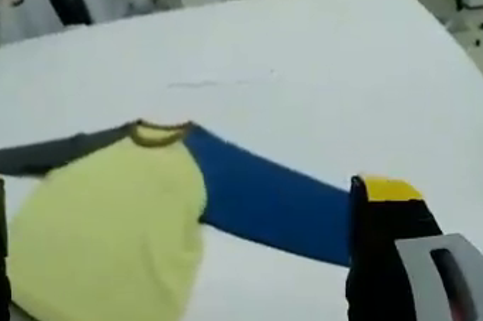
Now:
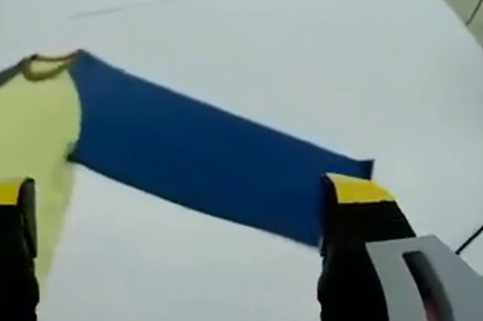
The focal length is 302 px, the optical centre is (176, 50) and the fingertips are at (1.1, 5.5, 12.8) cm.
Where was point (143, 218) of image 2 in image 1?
[270, 271]
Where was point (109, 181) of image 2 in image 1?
[239, 240]
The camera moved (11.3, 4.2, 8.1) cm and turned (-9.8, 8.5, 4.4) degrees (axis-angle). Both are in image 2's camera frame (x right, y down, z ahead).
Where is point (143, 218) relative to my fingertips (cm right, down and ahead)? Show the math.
Same point in image 1: (270, 271)
Lens distortion: too large to triangulate
Depth ≈ 24.2 cm
Right of the camera ≈ -2.9 cm
Down from the camera ≈ 15.3 cm
Offset = (right, down, depth) − fingertips = (-2.9, 15.3, 24.2) − (1.1, 5.5, 12.8) = (-4.0, 9.8, 11.4) cm
Is that point where the fingertips would close? no
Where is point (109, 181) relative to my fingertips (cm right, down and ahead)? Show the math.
Same point in image 1: (239, 240)
Lens distortion: too large to triangulate
Depth ≈ 28.4 cm
Right of the camera ≈ -6.8 cm
Down from the camera ≈ 13.6 cm
Offset = (right, down, depth) − fingertips = (-6.8, 13.6, 28.4) − (1.1, 5.5, 12.8) = (-7.9, 8.1, 15.6) cm
Is that point where the fingertips would close? no
